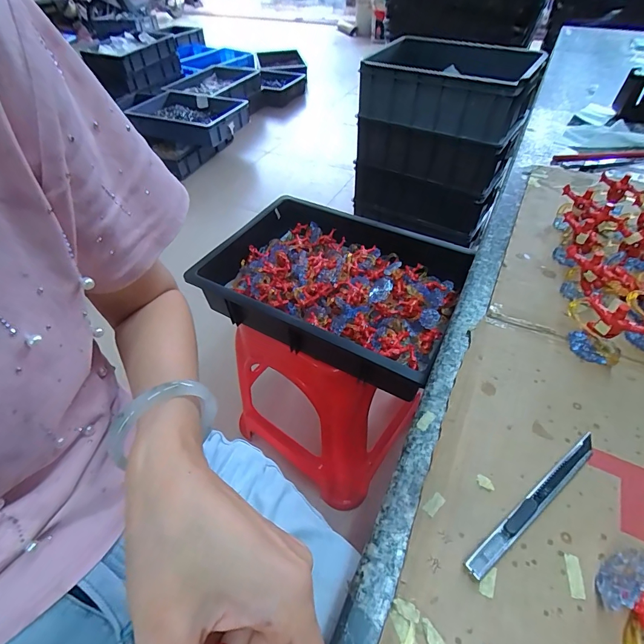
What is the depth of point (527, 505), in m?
0.231
